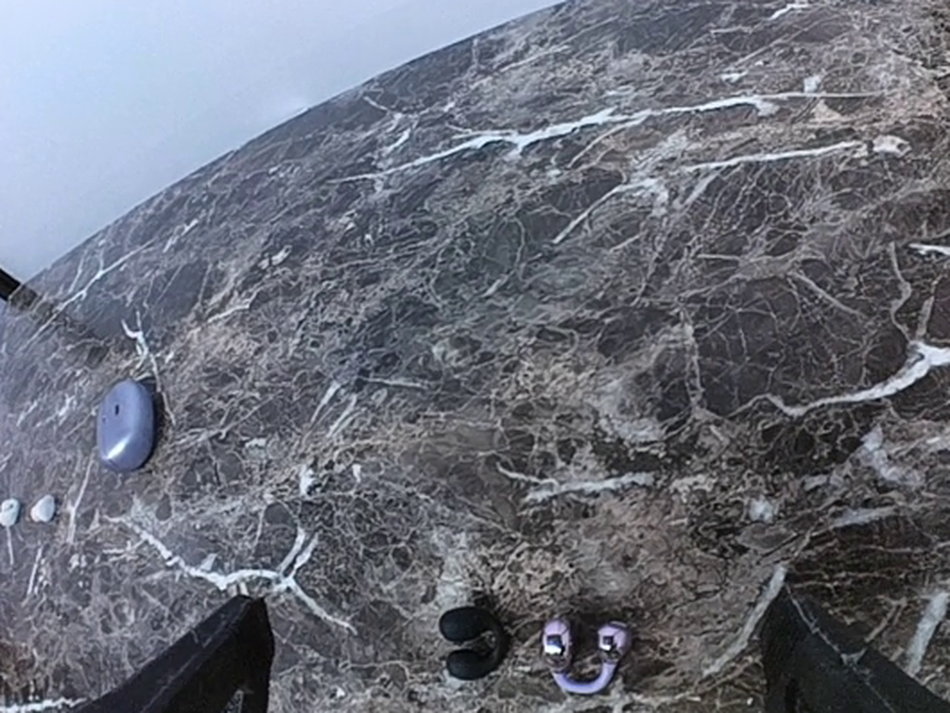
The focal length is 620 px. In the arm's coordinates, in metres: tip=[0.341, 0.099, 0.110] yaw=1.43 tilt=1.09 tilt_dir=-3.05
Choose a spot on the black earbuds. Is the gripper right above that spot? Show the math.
Black earbuds: pixel (470, 633)
Going straight down, the gripper lands at: (648, 660)
Error right in the image: about -0.058 m
Error up in the image: about 0.011 m
Image right, in the arm's axes = (cos(yaw), sin(yaw)) = (cos(1.43), sin(1.43)) = (0.140, 0.990)
Image up, in the arm's axes = (-sin(yaw), cos(yaw)) = (-0.990, 0.140)
Move = error right * image right + error up * image up = -0.058 * (0.140, 0.990) + 0.011 * (-0.990, 0.140) = (-0.019, -0.056) m
Goal = tip + move = (0.341, 0.099) + (-0.019, -0.056) = (0.322, 0.043) m
Distance to move = sqrt((-0.019)^2 + (-0.056)^2) = 0.059 m
Lined up (within 0.02 m)? 0.059 >= 0.02, so no
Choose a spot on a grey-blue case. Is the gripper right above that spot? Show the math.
Grey-blue case: pixel (126, 425)
Going straight down, the gripper lands at: (648, 660)
Error right in the image: about -0.294 m
Error up in the image: about 0.120 m
Image right, in the arm's axes = (cos(yaw), sin(yaw)) = (cos(1.43), sin(1.43)) = (0.140, 0.990)
Image up, in the arm's axes = (-sin(yaw), cos(yaw)) = (-0.990, 0.140)
Move = error right * image right + error up * image up = -0.294 * (0.140, 0.990) + 0.120 * (-0.990, 0.140) = (-0.160, -0.274) m
Goal = tip + move = (0.341, 0.099) + (-0.160, -0.274) = (0.181, -0.175) m
Distance to move = sqrt((-0.160)^2 + (-0.274)^2) = 0.317 m
Lined up (within 0.02 m)? 0.317 >= 0.02, so no
